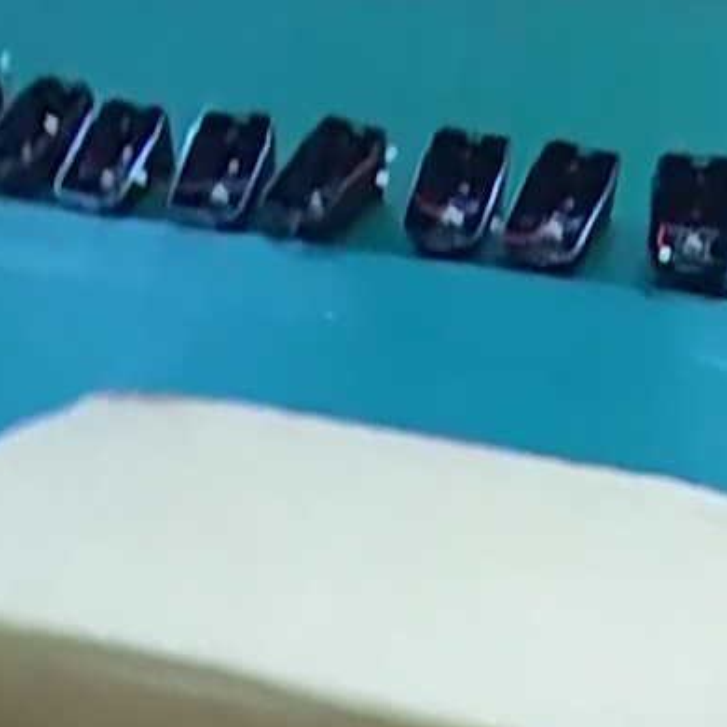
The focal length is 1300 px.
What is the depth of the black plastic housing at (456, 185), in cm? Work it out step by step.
Edge pixels: (474, 135), (437, 258)
Actual span ≈ 6.7 cm
Apparent span = √((474 − 437)² + (258 − 135)²) = 128 px
Distance from the camera = focal length × actual span ÷ apparent span = 1300 × 6.7 ÷ 128 = 68.0 cm
